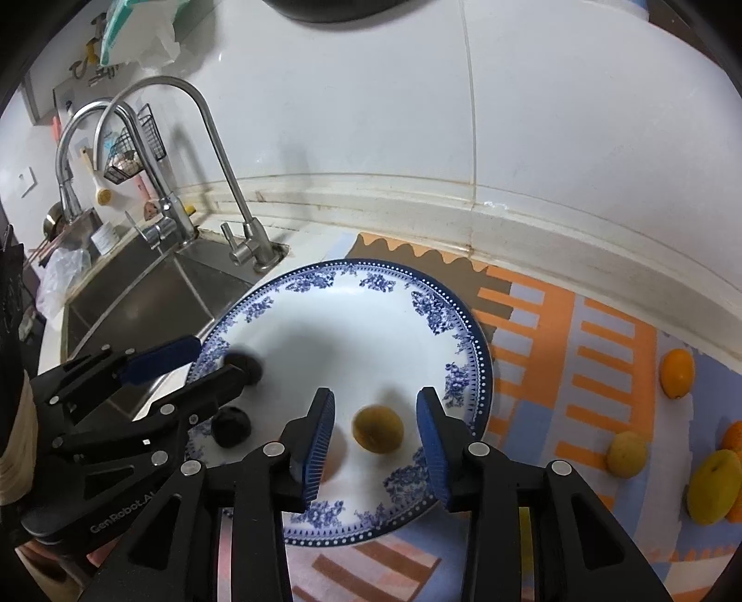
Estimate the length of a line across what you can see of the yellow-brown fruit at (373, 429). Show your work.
Physical span ≈ 2.8 cm
Edge pixels: (351, 429), (404, 429)
Apparent span = 404 − 351 = 53 px
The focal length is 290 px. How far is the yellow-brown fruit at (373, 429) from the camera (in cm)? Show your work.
Depth = focal length × physical span ÷ apparent span = 290 × 2.8 ÷ 53 = 15.3 cm
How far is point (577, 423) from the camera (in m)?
0.13
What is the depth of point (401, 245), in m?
0.26
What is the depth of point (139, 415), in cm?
18.9
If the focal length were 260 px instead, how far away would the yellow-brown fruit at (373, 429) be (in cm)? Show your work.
Depth = focal length × physical span ÷ apparent span = 260 × 2.8 ÷ 53 = 13.7 cm
